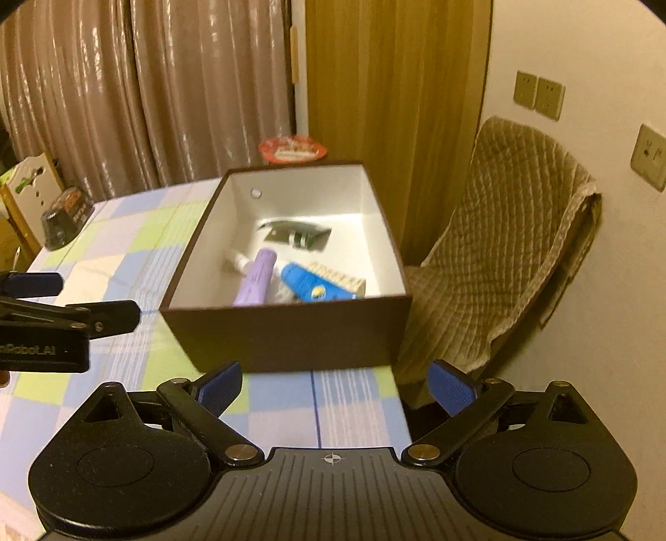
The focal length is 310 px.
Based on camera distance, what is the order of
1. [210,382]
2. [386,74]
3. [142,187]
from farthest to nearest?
[142,187] → [386,74] → [210,382]

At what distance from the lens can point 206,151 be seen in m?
1.463

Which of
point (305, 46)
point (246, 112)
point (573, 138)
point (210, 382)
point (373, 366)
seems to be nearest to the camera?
point (210, 382)

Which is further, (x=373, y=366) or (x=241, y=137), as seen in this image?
(x=241, y=137)

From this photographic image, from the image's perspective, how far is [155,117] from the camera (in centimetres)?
123.4

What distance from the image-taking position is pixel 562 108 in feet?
1.401

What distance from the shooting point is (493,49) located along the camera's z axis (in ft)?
1.853

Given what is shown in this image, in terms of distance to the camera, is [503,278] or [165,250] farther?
[503,278]

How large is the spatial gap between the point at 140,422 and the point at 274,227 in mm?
500

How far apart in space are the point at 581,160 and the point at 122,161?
1935 mm

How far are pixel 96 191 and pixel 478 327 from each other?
2.000 meters

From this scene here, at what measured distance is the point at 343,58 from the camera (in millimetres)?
593

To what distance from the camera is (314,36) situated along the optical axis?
0.546m

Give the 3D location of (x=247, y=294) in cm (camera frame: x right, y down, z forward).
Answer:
(-10.4, 0.8, 37.3)

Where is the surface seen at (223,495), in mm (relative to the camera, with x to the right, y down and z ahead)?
(-19, 37, 44)

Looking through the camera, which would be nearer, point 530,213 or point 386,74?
point 530,213

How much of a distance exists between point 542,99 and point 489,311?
52.9 cm

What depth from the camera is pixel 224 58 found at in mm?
1116

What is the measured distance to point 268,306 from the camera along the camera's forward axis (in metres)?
0.265

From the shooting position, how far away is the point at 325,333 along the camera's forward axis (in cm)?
29.6

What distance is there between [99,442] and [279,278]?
373mm

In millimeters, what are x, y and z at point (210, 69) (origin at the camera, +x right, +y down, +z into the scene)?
(-586, -1060, 1152)

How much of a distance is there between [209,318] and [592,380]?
2.273 ft
